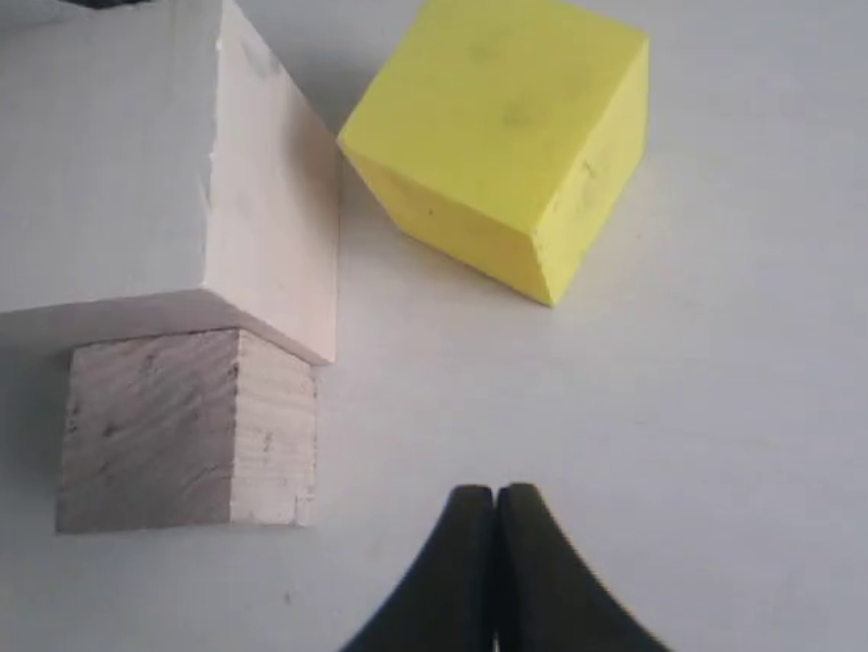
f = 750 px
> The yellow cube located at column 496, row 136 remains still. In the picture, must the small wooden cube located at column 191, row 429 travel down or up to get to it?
Up
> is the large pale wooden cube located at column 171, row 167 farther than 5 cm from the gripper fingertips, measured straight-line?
Yes
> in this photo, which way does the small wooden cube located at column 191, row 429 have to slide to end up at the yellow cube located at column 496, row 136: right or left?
Right
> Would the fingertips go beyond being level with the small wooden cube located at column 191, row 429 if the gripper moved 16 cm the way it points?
Yes
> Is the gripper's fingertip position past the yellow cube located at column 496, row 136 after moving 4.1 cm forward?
No
